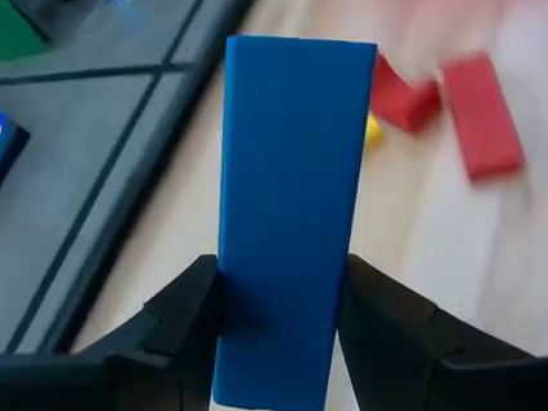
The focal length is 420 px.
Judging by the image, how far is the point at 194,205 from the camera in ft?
1.180

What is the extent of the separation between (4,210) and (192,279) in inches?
98.49

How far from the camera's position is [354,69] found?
8.2cm

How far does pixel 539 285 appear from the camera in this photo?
0.746 feet

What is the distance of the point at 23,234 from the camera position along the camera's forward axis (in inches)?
76.88

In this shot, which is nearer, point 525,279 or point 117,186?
point 525,279

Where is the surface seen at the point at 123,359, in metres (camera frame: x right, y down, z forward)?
(-0.014, 0.014, 0.038)

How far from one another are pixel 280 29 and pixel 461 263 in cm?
29.9

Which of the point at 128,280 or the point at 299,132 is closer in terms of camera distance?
the point at 299,132

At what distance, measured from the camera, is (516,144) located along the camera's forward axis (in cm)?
25.4

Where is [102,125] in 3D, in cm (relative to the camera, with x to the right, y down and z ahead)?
(-89.0, -41.7, 210.8)

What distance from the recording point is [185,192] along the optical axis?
37.3cm

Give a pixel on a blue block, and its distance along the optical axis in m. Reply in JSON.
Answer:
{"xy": [292, 210], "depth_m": 0.090}

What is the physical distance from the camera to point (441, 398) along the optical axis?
61 mm

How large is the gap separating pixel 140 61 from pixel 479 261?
2.288m

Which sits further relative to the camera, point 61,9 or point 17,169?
point 61,9

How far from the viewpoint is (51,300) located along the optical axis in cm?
165.9

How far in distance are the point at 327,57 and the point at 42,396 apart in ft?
0.235
